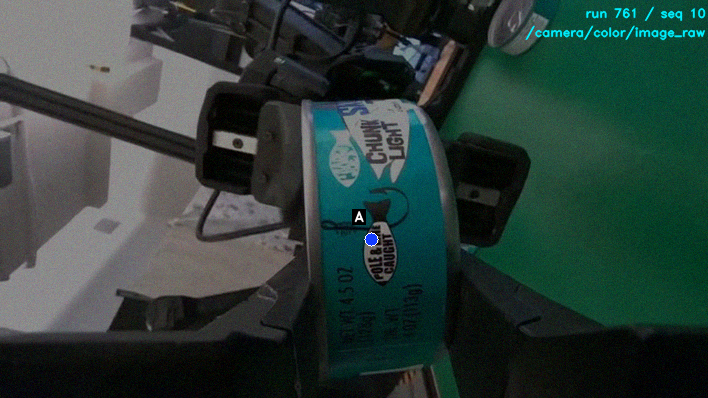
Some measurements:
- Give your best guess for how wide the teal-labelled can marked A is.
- 35mm
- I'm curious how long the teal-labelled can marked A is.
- 72mm
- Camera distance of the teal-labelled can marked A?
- 79mm
